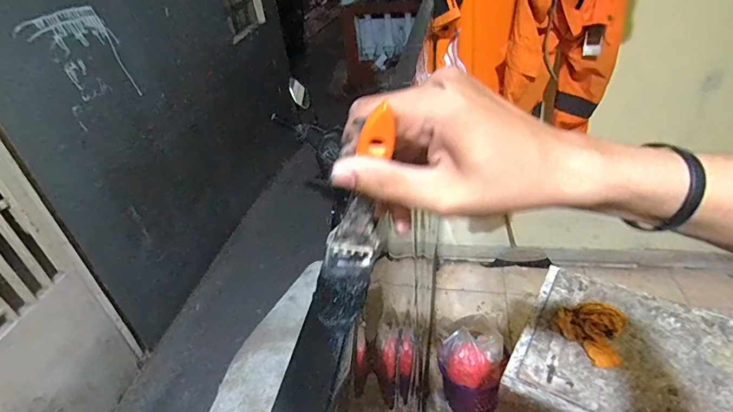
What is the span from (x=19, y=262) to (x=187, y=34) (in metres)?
1.398

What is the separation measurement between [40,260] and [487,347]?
62.25 inches

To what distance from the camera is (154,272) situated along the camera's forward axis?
6.748 feet

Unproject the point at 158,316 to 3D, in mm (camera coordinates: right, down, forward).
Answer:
(-1026, 543, 2042)

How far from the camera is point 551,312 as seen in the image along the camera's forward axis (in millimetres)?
935

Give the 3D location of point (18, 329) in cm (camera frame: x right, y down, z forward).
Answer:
(-116.1, 41.1, 138.2)

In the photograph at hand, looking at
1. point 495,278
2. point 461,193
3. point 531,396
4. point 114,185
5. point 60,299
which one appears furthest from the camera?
point 495,278

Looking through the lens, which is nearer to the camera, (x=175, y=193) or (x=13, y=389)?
(x=13, y=389)

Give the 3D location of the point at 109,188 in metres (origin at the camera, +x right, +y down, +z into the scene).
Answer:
(-1.139, -0.075, 1.834)

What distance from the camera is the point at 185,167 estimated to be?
2237 millimetres

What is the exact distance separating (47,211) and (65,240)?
13.0cm

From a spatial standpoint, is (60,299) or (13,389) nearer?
(13,389)

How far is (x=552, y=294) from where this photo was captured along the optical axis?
0.993 meters

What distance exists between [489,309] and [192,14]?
7.086ft

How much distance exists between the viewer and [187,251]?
222.2cm

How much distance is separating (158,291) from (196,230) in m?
0.384

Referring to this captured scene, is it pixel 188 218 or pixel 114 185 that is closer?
pixel 114 185

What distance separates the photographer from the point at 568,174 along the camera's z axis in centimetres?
23.0

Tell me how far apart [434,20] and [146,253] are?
5.617 feet

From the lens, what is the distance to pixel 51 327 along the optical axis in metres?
1.502

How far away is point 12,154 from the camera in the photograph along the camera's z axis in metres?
1.328

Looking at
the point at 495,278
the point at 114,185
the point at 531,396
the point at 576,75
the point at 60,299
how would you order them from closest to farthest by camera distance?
the point at 531,396, the point at 576,75, the point at 60,299, the point at 114,185, the point at 495,278

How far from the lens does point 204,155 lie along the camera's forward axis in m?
2.357
